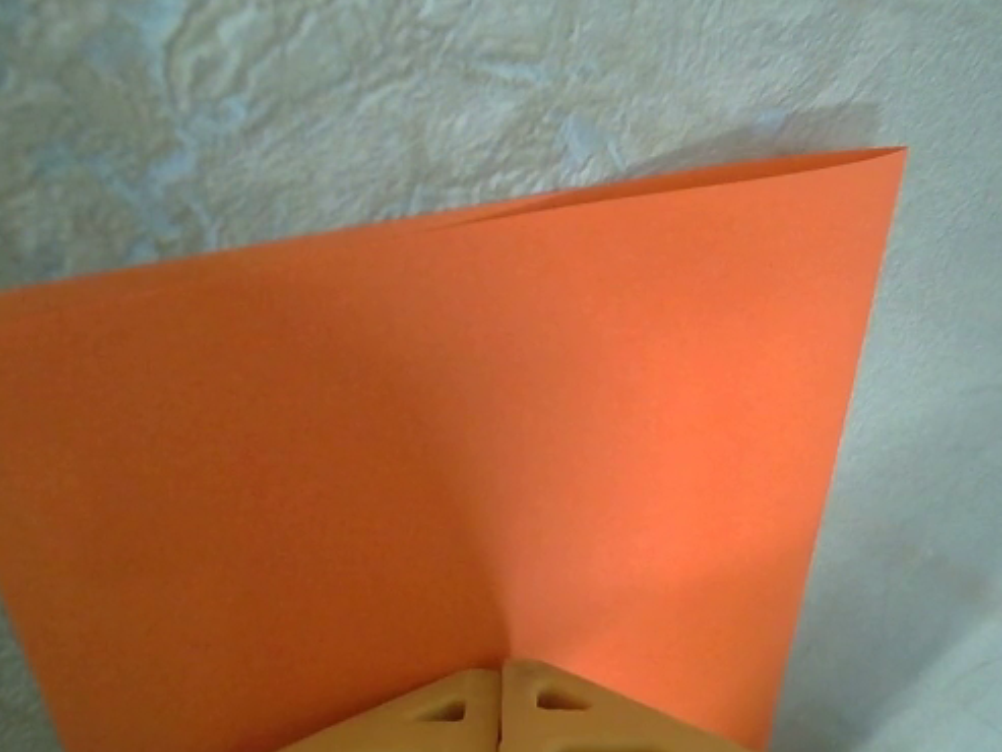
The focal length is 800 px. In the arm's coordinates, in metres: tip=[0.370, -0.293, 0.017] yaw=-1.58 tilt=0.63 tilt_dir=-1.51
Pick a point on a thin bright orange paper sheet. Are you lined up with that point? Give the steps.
Thin bright orange paper sheet: pixel (281, 484)
Spot straight below the gripper: (494, 698)
Offset right in the picture ≈ -0.023 m
Offset up in the picture ≈ 0.037 m
Picture right, in the arm's axes = (cos(yaw), sin(yaw)) = (cos(-1.58), sin(-1.58)) = (-0.009, -1.000)
Picture up, in the arm's axes = (-sin(yaw), cos(yaw)) = (1.000, -0.009)
Move = offset right × picture right + offset up × picture up = -0.023 × (-0.009, -1.000) + 0.037 × (1.000, -0.009) = (0.037, 0.023) m
Target = tip + move = (0.370, -0.293) + (0.037, 0.023) = (0.407, -0.270) m
Length of the move = √(0.037² + 0.023²) = 0.044 m
Lined up (within 0.02 m)? 0.044 ≥ 0.02, so no
